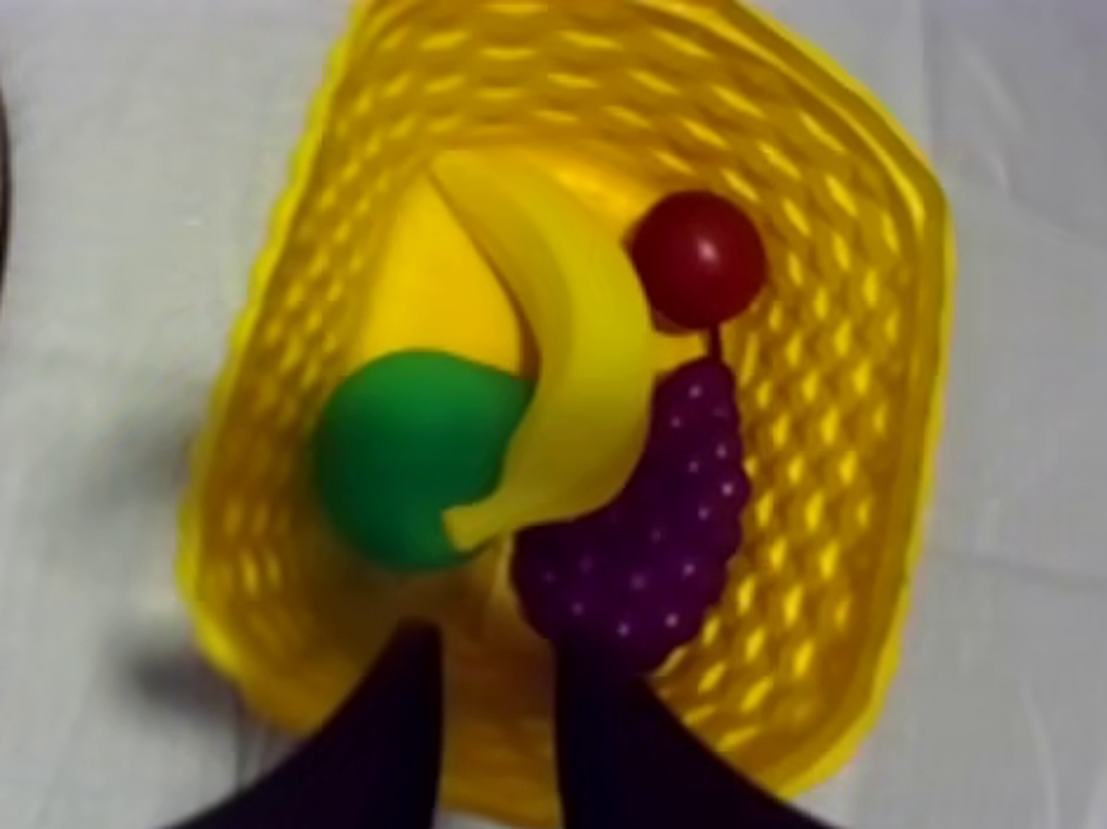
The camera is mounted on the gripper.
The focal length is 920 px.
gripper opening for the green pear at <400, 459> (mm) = 52
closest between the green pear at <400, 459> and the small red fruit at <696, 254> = green pear
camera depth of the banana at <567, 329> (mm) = 255
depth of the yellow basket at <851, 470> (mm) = 258
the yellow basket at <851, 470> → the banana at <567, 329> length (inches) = 4
